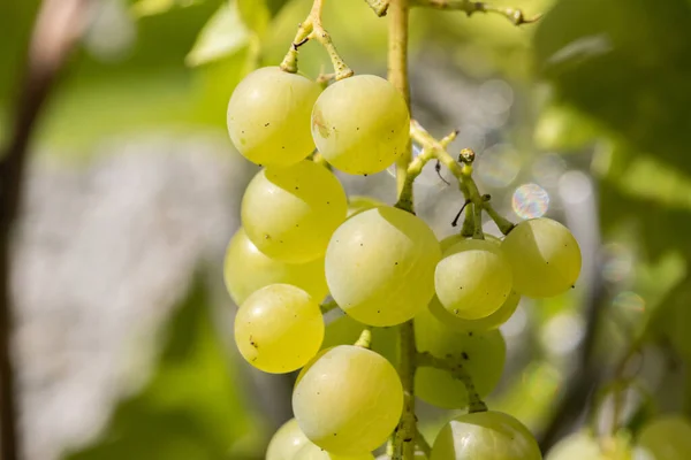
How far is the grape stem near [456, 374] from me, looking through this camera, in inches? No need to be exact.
7 inches

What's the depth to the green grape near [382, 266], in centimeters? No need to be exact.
17 centimeters

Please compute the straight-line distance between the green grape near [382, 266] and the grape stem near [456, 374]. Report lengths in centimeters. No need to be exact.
3 centimeters

